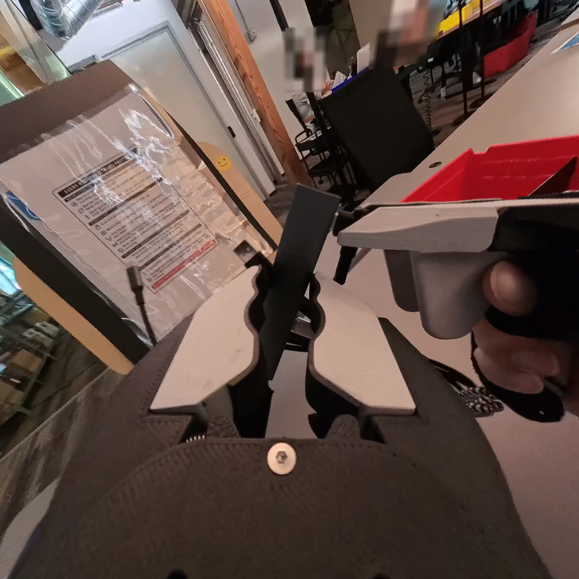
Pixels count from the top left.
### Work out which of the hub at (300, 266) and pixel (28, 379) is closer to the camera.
hub at (300, 266)

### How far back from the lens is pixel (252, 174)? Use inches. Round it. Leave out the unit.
160

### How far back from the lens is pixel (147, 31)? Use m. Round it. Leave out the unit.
2.89

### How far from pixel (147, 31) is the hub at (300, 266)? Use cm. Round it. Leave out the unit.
446

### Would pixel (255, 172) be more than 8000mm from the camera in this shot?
No

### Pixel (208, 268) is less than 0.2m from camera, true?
No

